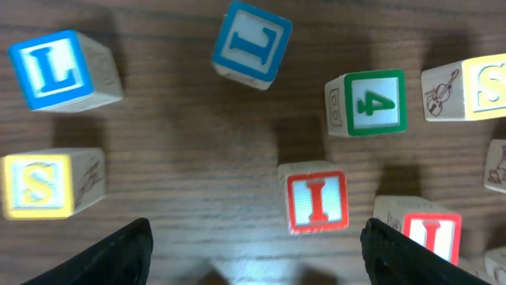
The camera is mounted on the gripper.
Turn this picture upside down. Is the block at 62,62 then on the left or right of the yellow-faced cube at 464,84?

right

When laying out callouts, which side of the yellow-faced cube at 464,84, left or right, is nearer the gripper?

left

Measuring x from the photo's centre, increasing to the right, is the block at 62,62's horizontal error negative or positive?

negative

